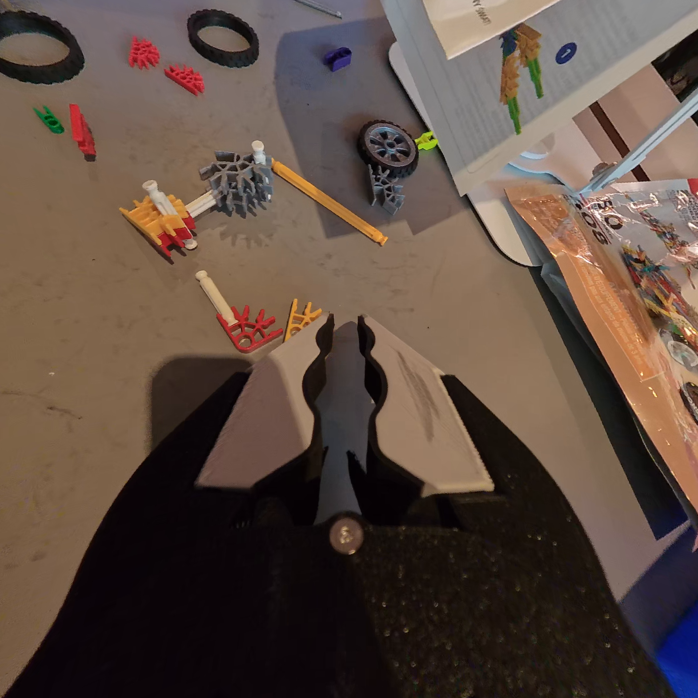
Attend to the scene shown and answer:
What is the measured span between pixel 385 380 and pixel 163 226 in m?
0.128

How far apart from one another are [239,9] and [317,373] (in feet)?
0.965

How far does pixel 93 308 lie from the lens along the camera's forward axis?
0.137 m

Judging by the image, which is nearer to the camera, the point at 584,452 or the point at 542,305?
the point at 584,452

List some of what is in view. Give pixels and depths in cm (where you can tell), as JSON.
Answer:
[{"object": "long yellow rod", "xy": [328, 205], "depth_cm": 18.2}, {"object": "purple clip", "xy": [337, 57], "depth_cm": 22.1}, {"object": "yellow connector", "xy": [301, 317]}, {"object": "tyre", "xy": [389, 149], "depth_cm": 20.6}, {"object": "grey connector", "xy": [385, 189], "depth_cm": 19.6}, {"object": "red connector", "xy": [249, 330], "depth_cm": 15.2}]

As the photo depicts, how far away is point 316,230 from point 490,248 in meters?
0.126

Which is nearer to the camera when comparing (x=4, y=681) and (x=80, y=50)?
(x=4, y=681)

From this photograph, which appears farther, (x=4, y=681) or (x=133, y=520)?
(x=4, y=681)

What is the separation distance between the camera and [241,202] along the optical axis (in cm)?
16.3

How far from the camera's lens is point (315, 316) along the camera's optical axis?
0.157 m

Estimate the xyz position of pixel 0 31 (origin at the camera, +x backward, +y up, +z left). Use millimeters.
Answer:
(-162, 176, 192)

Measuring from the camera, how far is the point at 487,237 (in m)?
0.213

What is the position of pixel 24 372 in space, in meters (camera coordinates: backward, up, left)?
(-0.123, -0.010, 0.137)

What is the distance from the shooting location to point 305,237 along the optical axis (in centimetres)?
17.6

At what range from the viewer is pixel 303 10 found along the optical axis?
236mm

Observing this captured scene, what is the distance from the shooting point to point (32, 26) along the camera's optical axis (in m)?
0.168

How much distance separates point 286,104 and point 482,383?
0.747 ft

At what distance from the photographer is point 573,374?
0.196 meters
